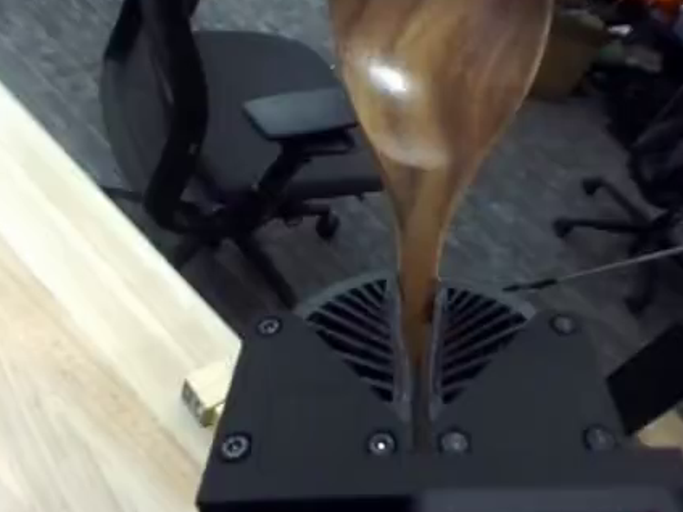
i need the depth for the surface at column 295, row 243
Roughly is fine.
Maybe 1.8 m.
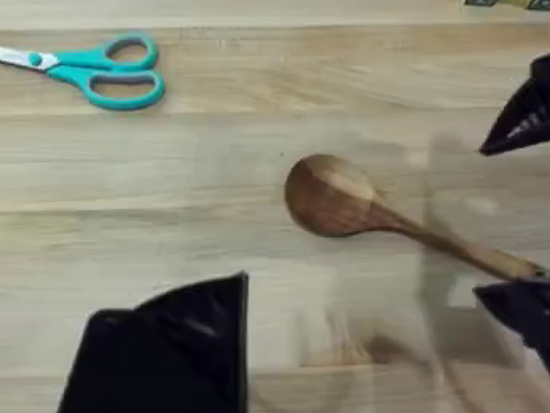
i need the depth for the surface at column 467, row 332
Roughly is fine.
Maybe 0.5 m.
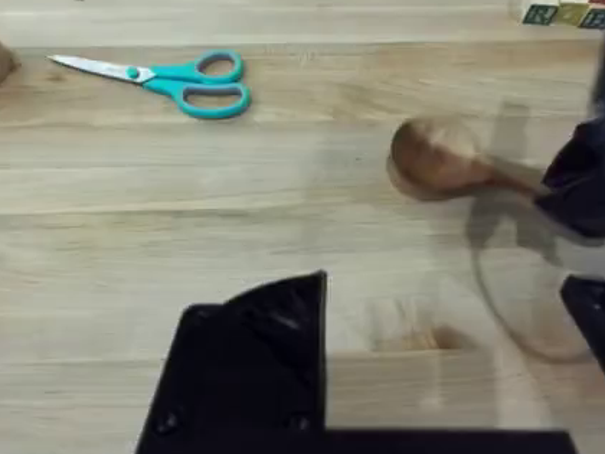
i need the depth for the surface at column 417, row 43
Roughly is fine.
Maybe 0.6 m.
